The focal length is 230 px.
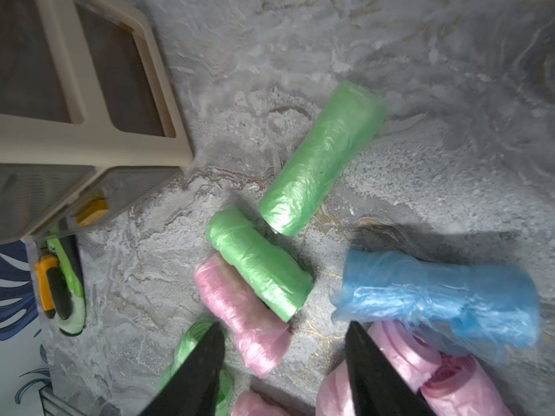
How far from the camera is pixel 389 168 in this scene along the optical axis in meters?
0.161

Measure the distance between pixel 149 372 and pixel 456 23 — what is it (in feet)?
1.546

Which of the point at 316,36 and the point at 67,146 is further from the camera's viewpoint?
the point at 316,36

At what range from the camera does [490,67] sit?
0.130m

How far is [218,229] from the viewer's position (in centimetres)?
20.0

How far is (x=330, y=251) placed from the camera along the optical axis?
0.191 meters

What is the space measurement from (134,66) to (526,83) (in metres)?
0.285

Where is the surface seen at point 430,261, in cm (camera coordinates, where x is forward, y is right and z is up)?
(15.7, 10.6, -3.4)

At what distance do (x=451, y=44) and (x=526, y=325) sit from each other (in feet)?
0.494

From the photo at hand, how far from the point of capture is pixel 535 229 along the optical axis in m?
0.129

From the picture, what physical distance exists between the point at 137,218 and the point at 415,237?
1.012ft

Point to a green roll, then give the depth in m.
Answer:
(256, 273), 0.188 m

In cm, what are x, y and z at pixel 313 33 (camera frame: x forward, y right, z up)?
(17.4, 2.7, 12.4)

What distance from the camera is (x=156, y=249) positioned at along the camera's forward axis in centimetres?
29.3

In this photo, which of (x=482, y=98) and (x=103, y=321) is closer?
(x=482, y=98)

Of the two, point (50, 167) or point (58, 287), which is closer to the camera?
point (50, 167)

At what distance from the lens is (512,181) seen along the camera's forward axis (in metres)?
0.131

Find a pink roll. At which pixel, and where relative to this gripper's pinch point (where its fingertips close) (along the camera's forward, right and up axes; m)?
(241, 316), offset (0.107, -0.035, -0.038)

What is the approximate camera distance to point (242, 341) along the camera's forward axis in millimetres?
197
